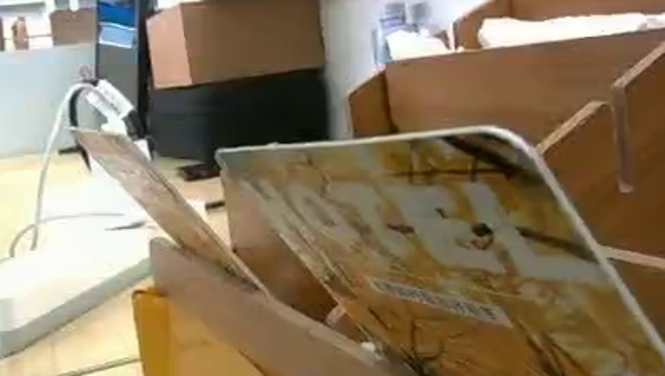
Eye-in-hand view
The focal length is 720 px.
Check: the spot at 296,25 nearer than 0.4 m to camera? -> no
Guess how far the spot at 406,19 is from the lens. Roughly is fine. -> It's about 79 cm away.
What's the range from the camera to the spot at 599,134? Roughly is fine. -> Looks like 14 cm.
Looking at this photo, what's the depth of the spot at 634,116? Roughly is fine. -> About 15 cm.
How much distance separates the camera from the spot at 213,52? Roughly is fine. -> About 93 cm.
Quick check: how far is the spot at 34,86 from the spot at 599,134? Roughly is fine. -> I'd say 135 cm.
